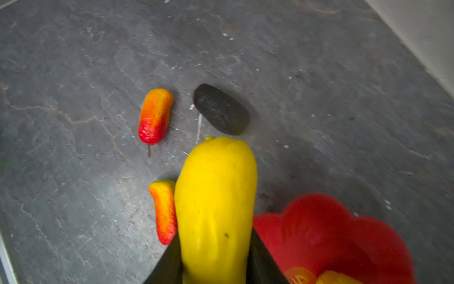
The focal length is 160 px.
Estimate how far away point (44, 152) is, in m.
0.248
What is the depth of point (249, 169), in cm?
7.8
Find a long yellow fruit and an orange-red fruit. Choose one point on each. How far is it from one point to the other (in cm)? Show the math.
Long yellow fruit: at (216, 182), depth ≈ 6.9 cm
Orange-red fruit: at (155, 114), depth ≈ 22.7 cm
Difference in the image plane ≈ 10.5 cm
Depth difference = 22.7 - 6.9 = 15.8 cm
Straight-line distance = √(difference in the image plane² + depth difference²) = √(10.5² + 15.8²) = 19.0 cm
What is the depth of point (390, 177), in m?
0.246
